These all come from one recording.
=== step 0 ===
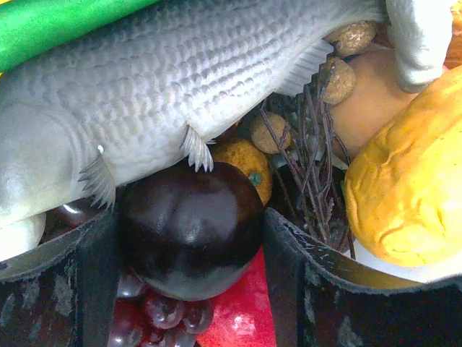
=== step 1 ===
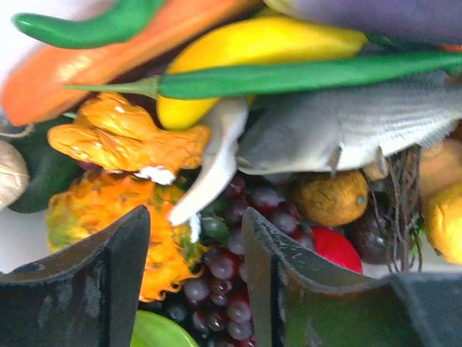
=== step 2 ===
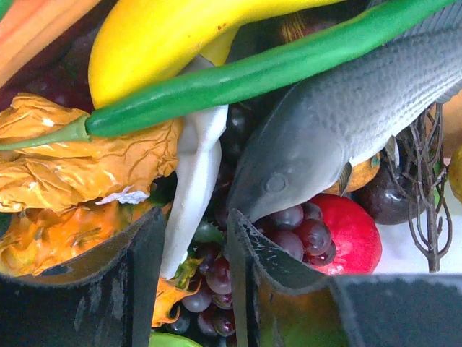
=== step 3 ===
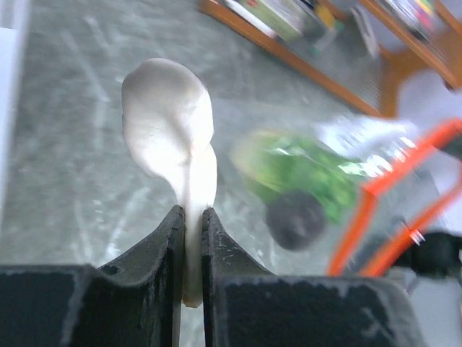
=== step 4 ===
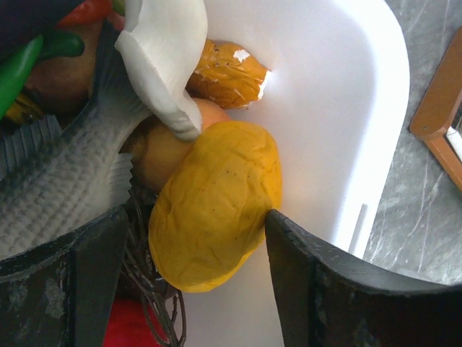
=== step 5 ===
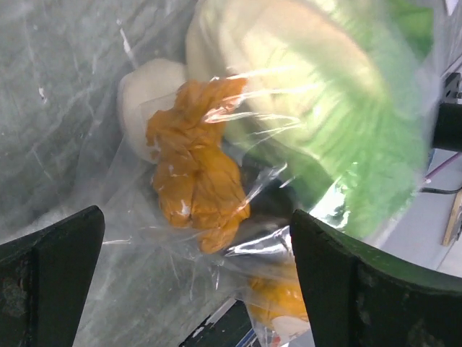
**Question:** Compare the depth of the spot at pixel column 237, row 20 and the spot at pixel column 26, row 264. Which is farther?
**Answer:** the spot at pixel column 237, row 20

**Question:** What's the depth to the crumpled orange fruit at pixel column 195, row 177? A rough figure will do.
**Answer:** roughly 15cm

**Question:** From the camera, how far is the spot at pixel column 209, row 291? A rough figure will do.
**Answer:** roughly 25cm

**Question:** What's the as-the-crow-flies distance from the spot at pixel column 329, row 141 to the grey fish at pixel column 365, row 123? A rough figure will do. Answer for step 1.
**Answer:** roughly 3cm

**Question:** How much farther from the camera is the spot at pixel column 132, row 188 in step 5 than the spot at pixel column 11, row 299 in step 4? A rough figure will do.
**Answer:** 12cm

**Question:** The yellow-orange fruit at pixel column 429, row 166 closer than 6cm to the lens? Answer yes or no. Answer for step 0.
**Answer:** no

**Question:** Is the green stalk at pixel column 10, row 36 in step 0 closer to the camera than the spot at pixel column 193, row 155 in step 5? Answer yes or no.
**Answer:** yes

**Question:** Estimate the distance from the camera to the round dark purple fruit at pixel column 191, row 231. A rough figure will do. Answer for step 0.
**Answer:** roughly 12cm

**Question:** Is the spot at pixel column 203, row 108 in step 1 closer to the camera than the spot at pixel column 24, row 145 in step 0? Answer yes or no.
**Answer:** no

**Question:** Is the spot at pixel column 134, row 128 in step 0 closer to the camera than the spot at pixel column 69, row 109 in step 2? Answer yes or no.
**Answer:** yes

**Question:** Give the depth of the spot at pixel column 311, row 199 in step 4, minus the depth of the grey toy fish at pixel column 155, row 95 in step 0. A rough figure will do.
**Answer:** 5cm

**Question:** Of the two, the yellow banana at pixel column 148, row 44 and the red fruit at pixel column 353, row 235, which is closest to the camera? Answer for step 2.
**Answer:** the yellow banana

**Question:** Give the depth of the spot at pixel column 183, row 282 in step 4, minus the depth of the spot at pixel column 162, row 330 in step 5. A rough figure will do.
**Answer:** -8cm

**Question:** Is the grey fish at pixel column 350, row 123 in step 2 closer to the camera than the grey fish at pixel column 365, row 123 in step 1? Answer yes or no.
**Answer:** yes

